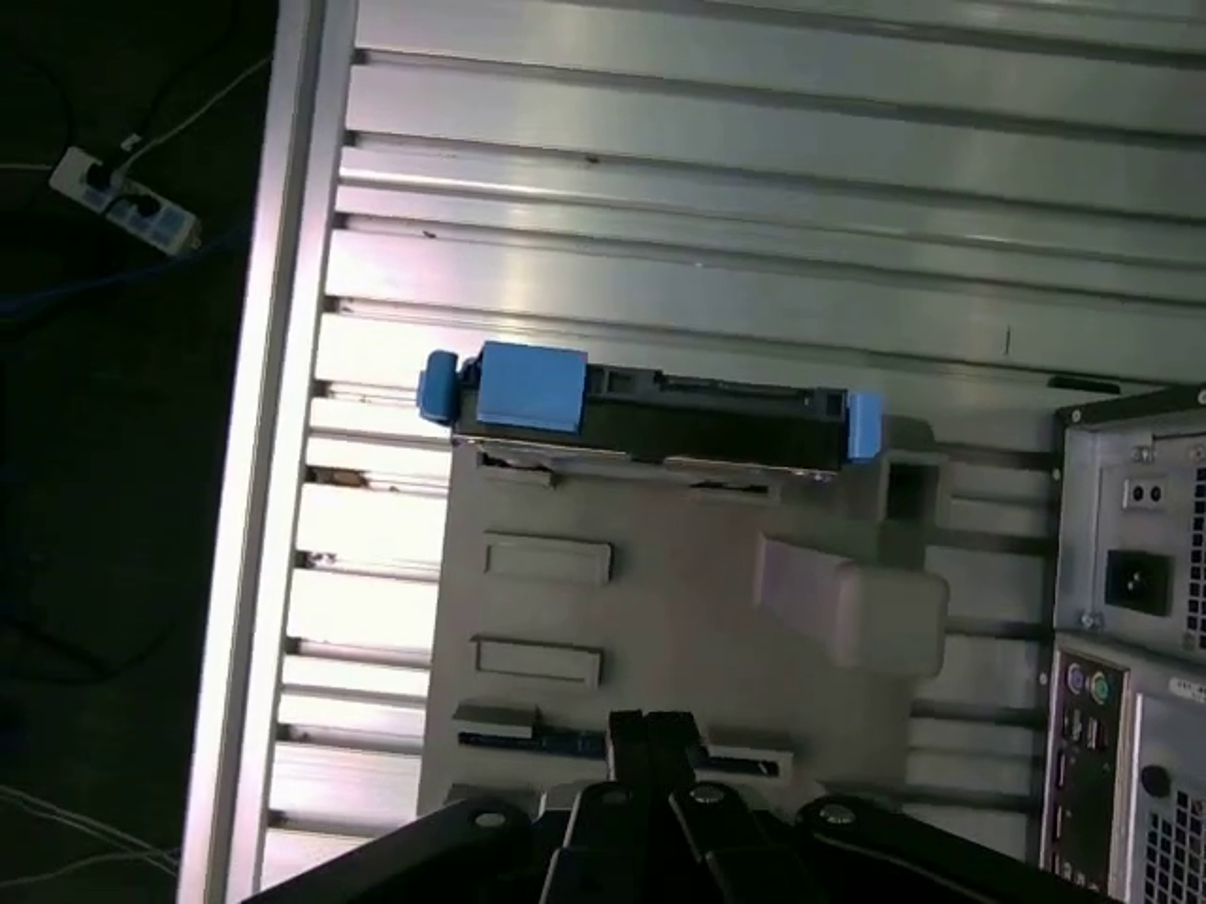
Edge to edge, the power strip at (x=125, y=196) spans 0.074 meters.
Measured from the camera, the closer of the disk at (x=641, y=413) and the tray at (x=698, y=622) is the disk.
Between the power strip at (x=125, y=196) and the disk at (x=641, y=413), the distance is 1.292 meters.
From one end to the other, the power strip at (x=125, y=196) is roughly 0.248 meters.
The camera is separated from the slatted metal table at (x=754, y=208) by 0.351 meters.
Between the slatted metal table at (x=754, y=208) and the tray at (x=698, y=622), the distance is 0.194 meters.
